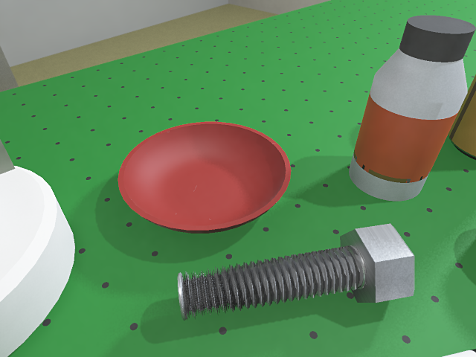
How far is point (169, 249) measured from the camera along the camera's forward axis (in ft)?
0.590

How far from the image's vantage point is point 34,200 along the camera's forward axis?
0.520ft

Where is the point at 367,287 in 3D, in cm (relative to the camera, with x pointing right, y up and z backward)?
(5.6, -4.7, -14.5)

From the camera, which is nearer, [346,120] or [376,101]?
[376,101]

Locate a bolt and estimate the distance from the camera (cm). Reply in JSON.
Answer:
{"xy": [311, 274], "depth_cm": 14.1}

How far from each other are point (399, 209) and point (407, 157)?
0.034 metres

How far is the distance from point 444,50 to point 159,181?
16.8 cm

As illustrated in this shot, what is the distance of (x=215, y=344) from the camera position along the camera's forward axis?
5.59 inches

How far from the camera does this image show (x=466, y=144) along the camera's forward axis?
236 millimetres

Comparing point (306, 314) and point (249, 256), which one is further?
point (249, 256)

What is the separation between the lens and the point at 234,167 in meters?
0.226

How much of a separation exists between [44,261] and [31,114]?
0.197 m

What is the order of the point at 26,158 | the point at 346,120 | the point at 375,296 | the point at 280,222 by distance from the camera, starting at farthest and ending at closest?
the point at 346,120 → the point at 26,158 → the point at 280,222 → the point at 375,296

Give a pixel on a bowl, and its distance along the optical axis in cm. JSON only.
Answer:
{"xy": [204, 177], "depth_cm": 21.9}

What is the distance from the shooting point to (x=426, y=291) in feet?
0.527

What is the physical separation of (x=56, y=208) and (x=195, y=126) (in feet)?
0.350

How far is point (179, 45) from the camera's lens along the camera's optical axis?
0.418 meters

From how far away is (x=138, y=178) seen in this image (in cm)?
20.4

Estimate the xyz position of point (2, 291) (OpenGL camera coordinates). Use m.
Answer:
(-0.087, -0.042, -0.125)
